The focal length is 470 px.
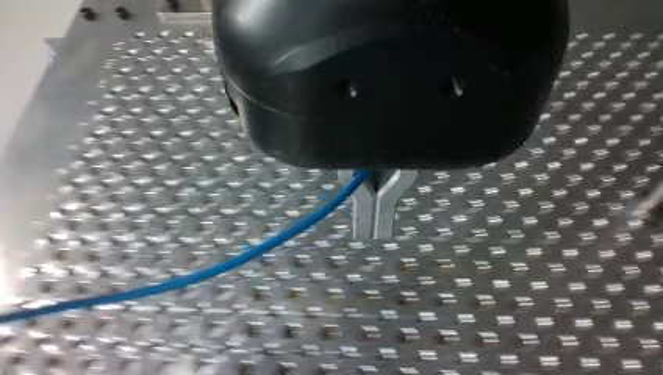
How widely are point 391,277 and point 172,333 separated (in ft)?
0.40

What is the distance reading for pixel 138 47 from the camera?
37.2 cm

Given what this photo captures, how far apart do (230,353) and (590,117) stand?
269 millimetres

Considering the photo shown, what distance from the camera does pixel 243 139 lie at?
32.0 centimetres

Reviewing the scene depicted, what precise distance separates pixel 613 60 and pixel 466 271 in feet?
0.67

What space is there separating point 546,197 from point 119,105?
293 mm

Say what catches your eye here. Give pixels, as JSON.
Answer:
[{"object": "blue cable", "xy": [235, 261]}]

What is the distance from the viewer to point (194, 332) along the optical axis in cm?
25.1

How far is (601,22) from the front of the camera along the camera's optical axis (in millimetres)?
364

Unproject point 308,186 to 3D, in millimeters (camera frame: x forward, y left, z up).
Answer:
(297, 17, 7)

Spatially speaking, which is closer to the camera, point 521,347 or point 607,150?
point 521,347

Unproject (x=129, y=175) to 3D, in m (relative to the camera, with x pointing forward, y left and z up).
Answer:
(0.307, 0.133, 0.014)

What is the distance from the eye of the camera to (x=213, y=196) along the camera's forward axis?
297 mm

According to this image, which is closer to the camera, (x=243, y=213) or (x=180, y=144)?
(x=243, y=213)

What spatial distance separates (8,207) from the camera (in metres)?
0.30

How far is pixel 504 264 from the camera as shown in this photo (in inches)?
10.41

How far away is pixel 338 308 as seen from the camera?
25.5cm

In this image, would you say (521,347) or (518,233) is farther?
(518,233)
